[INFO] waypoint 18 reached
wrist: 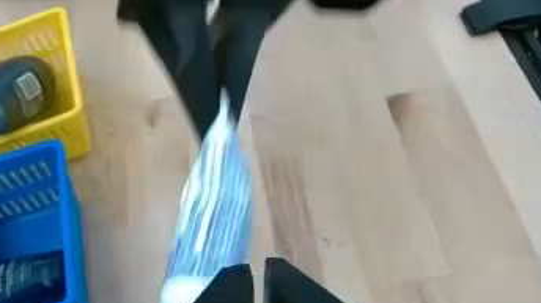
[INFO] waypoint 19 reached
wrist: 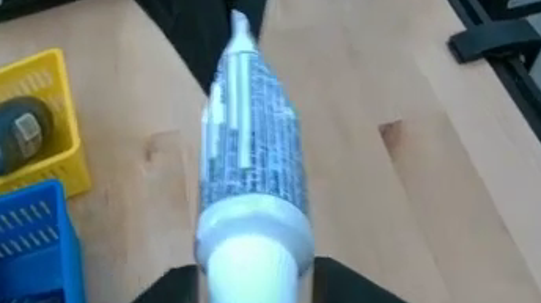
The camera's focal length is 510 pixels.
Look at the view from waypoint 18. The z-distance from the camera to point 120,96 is 39.4 centimeters.
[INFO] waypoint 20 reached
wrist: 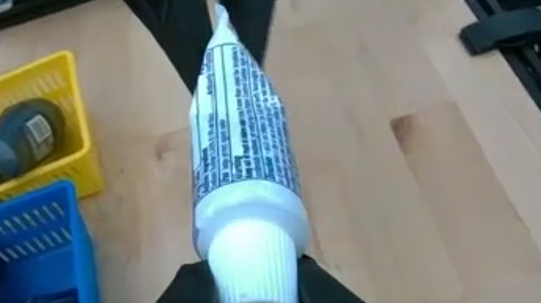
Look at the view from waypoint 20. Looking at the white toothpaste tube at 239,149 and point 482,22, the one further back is point 482,22.
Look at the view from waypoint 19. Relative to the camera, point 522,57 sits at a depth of 39.7 centimeters.
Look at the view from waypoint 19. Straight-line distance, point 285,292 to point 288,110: 4.9 centimeters.
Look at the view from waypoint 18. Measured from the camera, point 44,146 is 29.8 centimeters away.
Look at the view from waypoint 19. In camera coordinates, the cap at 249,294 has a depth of 8.6 centimeters.
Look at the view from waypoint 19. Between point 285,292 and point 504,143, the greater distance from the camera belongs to point 504,143.
